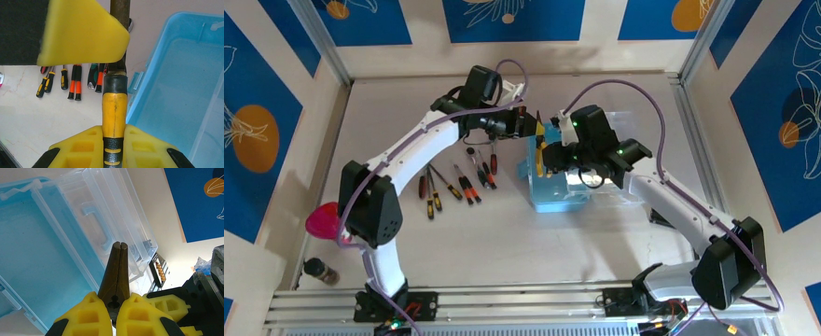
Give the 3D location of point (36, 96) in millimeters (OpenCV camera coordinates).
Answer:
(-225, 37, 410)

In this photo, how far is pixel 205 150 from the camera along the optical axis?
221mm

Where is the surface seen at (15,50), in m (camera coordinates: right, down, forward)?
(-0.035, -0.012, 0.050)

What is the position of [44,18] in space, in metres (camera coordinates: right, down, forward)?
(-0.023, -0.023, 0.047)

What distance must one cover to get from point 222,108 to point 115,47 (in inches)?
9.82

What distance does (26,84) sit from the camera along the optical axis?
0.441 m

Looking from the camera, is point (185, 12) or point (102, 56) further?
point (185, 12)

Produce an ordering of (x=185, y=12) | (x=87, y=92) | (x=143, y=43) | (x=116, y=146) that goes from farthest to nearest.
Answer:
(x=87, y=92)
(x=143, y=43)
(x=185, y=12)
(x=116, y=146)

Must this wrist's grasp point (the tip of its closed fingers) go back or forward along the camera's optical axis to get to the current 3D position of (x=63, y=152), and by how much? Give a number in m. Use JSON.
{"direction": "back", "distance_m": 0.033}

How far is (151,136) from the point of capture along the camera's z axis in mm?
75

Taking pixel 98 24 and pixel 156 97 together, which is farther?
pixel 156 97

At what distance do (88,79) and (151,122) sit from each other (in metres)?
0.170

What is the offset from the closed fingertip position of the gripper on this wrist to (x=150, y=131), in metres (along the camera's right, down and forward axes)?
(0.072, 0.057, 0.167)

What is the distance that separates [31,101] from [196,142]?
42.6 cm

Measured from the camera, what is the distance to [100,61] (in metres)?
0.066

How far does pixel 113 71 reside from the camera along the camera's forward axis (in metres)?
0.080

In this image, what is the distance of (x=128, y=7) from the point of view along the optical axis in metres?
0.072

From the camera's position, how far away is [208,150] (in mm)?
220

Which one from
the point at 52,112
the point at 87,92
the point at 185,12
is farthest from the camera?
the point at 52,112

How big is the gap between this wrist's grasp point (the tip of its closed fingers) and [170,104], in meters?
0.198

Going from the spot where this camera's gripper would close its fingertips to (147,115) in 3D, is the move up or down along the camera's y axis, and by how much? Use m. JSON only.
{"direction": "down", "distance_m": 0.028}

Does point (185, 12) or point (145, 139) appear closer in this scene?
point (145, 139)

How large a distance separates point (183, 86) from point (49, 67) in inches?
14.26

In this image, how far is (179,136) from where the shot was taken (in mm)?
240

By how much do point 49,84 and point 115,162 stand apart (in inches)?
14.06

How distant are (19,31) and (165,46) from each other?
27.1 cm

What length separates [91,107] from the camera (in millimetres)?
326
